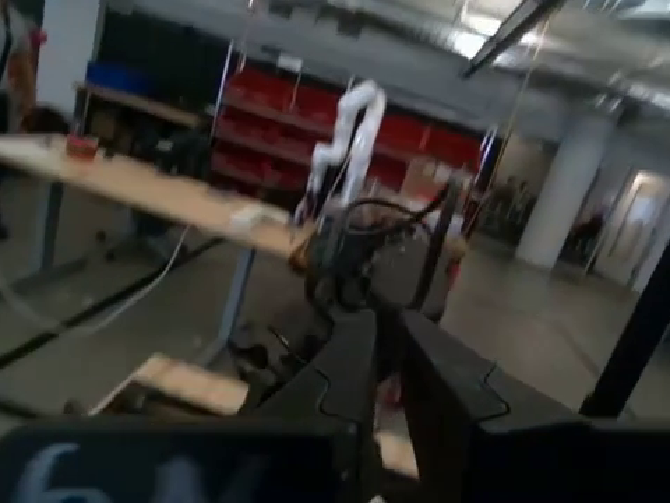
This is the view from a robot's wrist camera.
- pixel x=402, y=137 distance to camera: 4.97 metres
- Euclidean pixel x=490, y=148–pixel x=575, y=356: 2.40 metres
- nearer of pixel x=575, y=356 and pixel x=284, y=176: pixel x=575, y=356
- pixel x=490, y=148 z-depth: 5.08 metres
